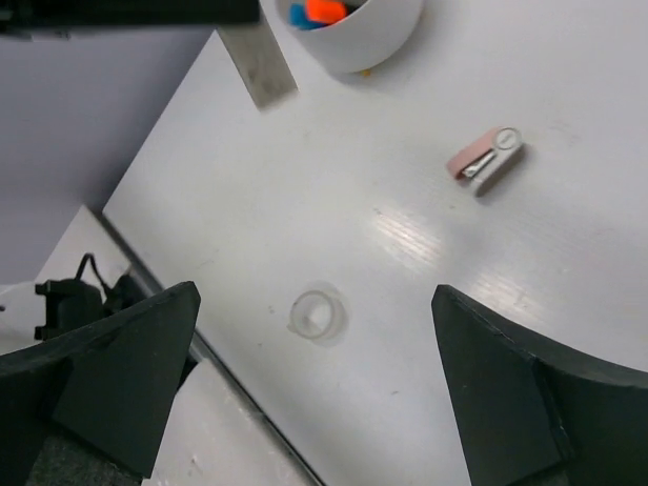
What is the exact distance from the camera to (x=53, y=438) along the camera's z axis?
7.5 centimetres

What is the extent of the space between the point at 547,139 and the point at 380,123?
0.169 meters

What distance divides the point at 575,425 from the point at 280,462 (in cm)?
39.7

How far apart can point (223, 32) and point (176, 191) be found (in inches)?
17.97

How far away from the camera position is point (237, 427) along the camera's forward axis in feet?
1.433

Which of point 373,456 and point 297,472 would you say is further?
point 297,472

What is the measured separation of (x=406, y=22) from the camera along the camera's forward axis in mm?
425

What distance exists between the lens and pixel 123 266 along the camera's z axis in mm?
602

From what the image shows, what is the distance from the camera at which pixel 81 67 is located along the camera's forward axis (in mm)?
600

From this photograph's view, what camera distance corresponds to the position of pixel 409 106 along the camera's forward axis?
0.439m

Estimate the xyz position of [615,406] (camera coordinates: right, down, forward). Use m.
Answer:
(0.039, 0.022, 0.054)

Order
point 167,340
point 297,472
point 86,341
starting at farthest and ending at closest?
point 297,472 → point 167,340 → point 86,341

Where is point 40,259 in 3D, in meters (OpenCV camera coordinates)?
(-0.485, 0.028, 0.704)

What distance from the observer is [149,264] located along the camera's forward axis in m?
0.586

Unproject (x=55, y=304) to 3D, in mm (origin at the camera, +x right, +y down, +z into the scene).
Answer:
(-274, 63, 421)

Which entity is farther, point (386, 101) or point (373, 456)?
point (386, 101)

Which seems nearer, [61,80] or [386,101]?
[386,101]

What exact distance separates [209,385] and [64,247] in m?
0.412

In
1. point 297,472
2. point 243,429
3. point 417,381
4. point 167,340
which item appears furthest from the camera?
point 243,429

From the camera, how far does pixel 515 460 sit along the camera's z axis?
0.274 feet

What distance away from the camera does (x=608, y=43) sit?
354 mm

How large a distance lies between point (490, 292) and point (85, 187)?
2.153ft

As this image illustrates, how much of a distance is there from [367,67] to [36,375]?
17.85 inches
